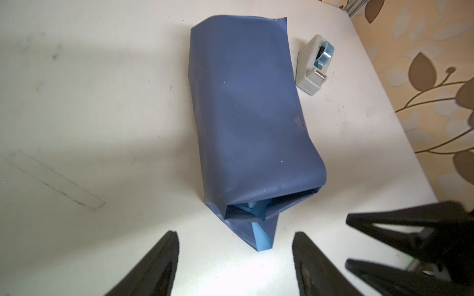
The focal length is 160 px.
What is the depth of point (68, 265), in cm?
15.1
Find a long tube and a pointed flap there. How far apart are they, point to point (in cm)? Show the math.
Long tube: pixel (246, 110), depth ≈ 18.8 cm
Pointed flap there: pixel (262, 238), depth ≈ 23.3 cm
Gap in the image plane ≈ 16.2 cm
Depth gap = 23.3 - 18.8 = 4.5 cm
Straight-line distance = √(gap in the image plane² + depth gap²) = √(16.2² + 4.5²) = 16.8 cm
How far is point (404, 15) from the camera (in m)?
0.52
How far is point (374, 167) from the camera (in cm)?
39.4
